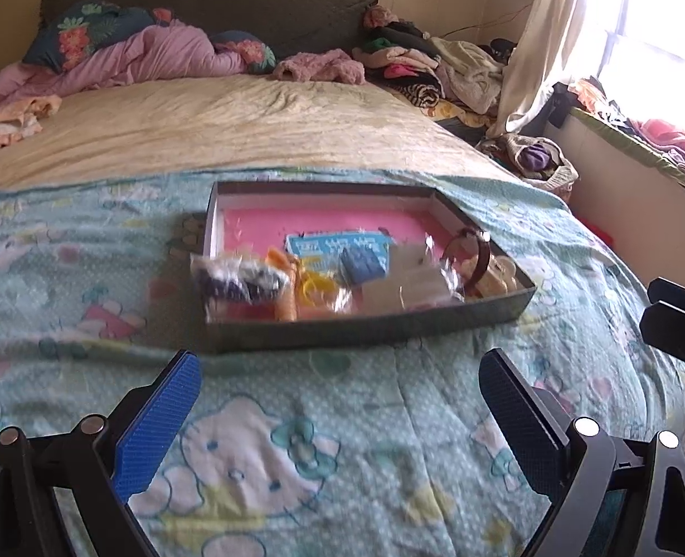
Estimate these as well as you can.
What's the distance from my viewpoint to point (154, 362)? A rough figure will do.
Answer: 204mm
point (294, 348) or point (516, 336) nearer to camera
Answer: point (294, 348)
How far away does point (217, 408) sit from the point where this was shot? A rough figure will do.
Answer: 202mm
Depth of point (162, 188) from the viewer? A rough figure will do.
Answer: 402mm
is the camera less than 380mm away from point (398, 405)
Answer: yes
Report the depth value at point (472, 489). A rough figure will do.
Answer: 187mm
